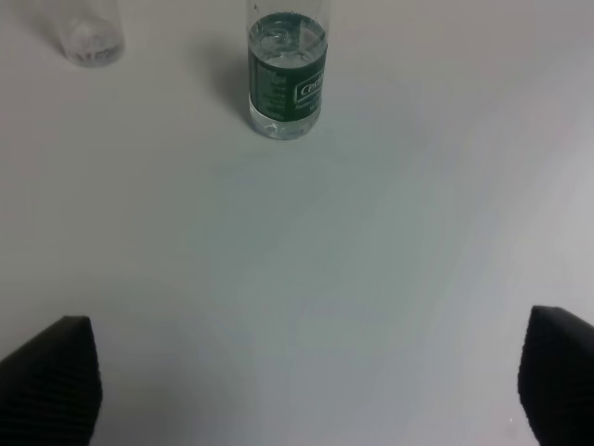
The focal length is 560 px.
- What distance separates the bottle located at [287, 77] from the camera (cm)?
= 40.0
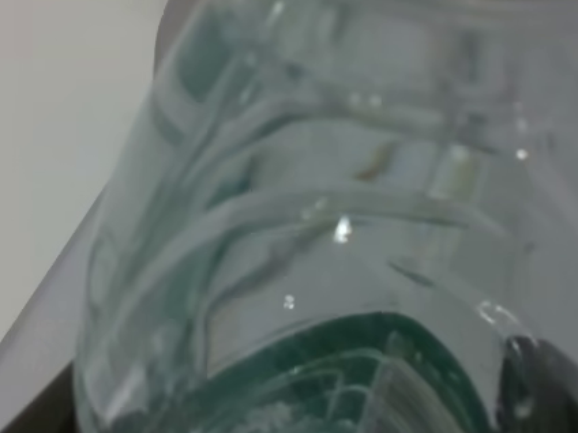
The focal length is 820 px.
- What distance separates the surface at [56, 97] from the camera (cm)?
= 27.5
